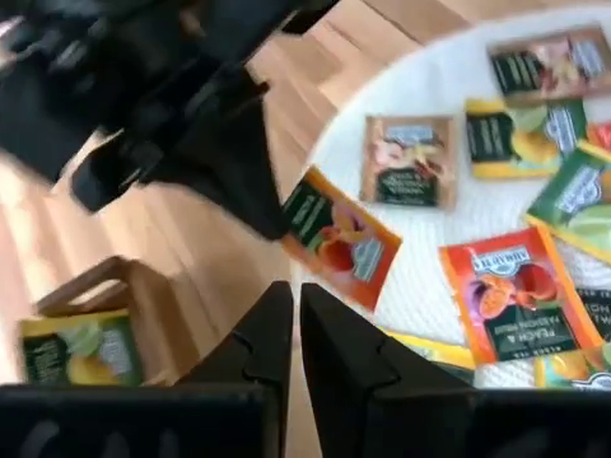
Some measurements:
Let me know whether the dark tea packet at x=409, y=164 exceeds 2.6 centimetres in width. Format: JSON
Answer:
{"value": true}
